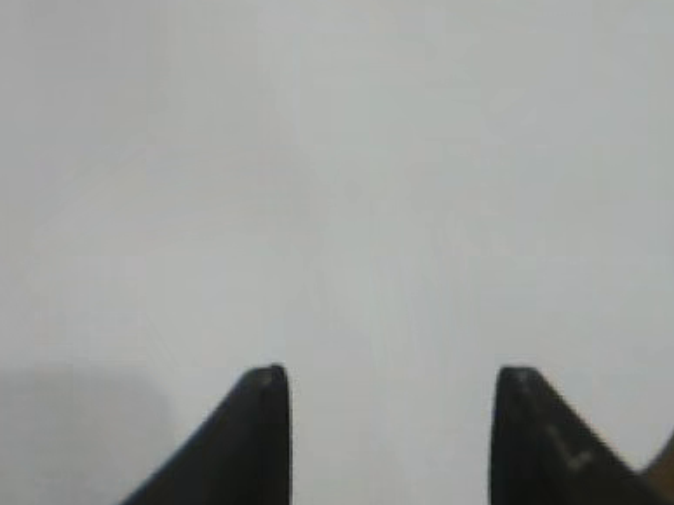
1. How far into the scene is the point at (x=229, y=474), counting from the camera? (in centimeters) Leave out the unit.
9.0
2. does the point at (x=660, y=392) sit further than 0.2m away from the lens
yes
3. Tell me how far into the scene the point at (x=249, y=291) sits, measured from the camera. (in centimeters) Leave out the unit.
29.8
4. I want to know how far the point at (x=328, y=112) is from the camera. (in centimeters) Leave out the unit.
32.7
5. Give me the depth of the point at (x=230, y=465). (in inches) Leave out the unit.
3.6
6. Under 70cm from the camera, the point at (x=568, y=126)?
yes
